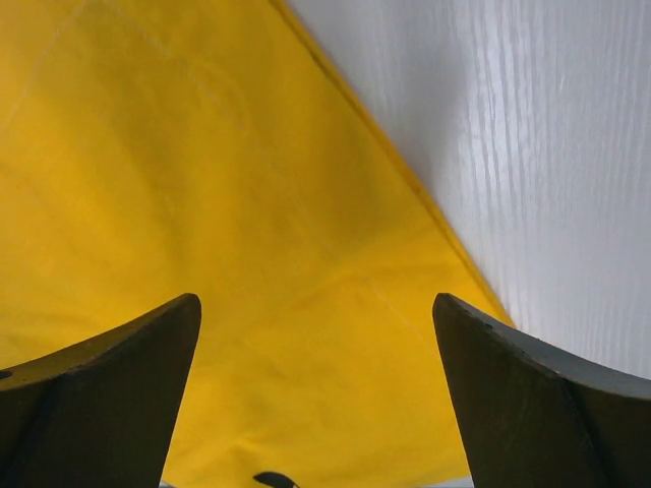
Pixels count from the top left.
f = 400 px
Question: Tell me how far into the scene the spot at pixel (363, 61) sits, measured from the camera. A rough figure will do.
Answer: about 15 centimetres

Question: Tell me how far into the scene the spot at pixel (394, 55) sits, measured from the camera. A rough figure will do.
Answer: about 14 centimetres

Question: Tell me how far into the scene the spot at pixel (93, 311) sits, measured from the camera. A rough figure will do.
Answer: about 23 centimetres

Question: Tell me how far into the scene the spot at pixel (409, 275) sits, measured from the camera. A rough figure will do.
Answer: about 19 centimetres

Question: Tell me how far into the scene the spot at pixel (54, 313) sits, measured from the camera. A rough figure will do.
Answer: about 24 centimetres

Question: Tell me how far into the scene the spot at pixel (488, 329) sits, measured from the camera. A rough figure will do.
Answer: about 11 centimetres

